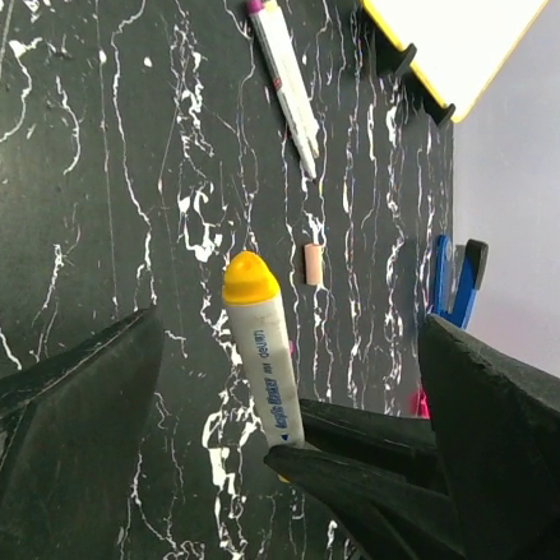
Q: How far to the left or right of where the gripper is pointing is the white pen at <286, 97> in meters?
A: The left-right offset of the white pen at <286, 97> with respect to the end effector is 0.005 m to the left.
Q: How far to the left or right of where the gripper is pointing is the purple cap in meters?
A: The left-right offset of the purple cap with respect to the end effector is 0.023 m to the left.
Q: If we only count the gripper's forward direction, how far is the purple cap from the fingertips in meters?
A: The remaining forward travel before the fingers are even with the purple cap is 0.235 m.
Q: What advance is still needed to bring the fingertips level with the white pen at <286, 97> in meters?
A: Depth-wise, along the approach, the white pen at <286, 97> lies in front of the fingers by 0.219 m.
